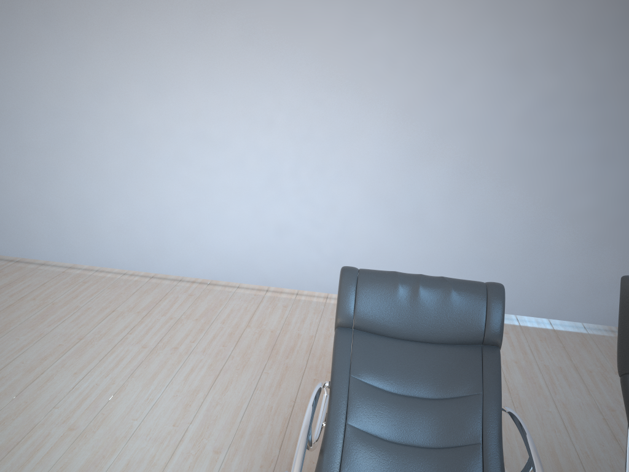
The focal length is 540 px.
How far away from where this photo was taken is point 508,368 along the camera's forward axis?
3562mm

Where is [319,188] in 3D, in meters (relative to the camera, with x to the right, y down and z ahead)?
(0.04, -0.36, 4.16)

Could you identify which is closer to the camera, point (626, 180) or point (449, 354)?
point (449, 354)

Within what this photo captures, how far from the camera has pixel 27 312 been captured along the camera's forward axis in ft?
12.8

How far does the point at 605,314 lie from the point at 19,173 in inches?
189

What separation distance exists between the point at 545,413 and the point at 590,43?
93.8 inches

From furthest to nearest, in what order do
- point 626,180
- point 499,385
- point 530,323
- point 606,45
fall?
point 530,323, point 626,180, point 606,45, point 499,385

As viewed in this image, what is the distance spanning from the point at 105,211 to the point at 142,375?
177 centimetres

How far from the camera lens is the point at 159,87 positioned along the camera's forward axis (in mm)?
4110

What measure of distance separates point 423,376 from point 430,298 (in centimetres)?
34

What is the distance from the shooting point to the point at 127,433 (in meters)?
2.76

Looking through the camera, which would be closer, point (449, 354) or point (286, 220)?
point (449, 354)

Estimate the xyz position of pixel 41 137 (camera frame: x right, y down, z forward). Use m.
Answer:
(-2.19, -0.79, 4.38)

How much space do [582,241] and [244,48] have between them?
9.29ft

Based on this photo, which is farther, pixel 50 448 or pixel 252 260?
pixel 252 260

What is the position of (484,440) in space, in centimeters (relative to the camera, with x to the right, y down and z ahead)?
(64, 77, 205)

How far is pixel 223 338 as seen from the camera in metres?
3.72

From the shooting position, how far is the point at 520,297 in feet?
13.7

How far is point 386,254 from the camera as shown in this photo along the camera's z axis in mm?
4246

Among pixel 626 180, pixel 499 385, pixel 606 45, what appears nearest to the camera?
pixel 499 385

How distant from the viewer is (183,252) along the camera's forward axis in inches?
177

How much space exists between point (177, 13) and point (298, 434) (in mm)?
2993

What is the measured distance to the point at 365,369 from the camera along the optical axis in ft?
7.44
